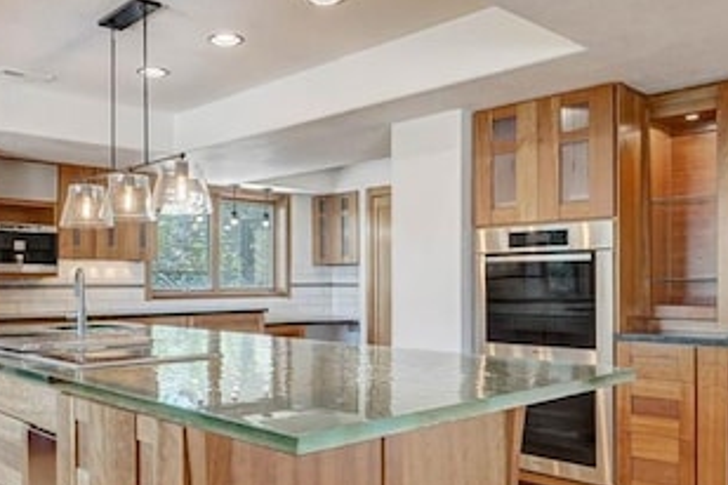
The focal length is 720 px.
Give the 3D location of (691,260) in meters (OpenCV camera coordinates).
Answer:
(1.78, 0.12, 4.26)

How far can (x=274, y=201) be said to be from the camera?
25.6 feet

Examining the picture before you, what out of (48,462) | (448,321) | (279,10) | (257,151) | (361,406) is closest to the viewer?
(361,406)

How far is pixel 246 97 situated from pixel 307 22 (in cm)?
130

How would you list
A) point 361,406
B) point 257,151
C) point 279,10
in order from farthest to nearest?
point 257,151 > point 279,10 > point 361,406

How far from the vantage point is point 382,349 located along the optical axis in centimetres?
273

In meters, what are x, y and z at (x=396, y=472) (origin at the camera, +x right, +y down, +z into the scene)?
(0.09, 0.65, 1.99)

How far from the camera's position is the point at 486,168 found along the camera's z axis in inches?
170

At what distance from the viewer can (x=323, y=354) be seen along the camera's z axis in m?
2.56

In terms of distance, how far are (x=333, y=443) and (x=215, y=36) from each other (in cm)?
289

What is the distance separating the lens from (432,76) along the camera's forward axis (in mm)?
3805

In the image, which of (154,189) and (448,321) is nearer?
(154,189)

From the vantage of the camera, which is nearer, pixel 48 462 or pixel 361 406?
pixel 361 406

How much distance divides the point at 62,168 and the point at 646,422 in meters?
4.46

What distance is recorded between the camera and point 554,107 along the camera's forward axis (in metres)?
4.08

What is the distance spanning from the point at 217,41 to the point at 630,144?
2207 mm

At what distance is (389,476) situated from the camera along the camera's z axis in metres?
1.97

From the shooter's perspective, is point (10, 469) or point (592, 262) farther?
point (592, 262)

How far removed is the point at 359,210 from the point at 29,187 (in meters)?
3.44

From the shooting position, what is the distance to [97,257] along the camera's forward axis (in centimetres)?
574

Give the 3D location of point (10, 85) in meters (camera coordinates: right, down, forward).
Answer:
(-2.24, -0.99, 4.36)

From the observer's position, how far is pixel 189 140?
205 inches

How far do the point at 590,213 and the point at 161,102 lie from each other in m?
2.88
